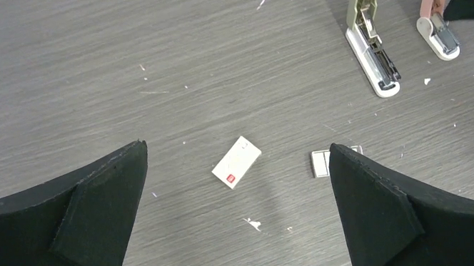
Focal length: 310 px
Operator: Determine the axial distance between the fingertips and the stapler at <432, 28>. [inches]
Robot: 9.9 inches
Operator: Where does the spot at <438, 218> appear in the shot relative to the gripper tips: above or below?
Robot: below
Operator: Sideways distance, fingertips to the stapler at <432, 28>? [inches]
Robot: 9.7 inches right
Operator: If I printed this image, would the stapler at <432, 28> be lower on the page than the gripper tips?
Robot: no
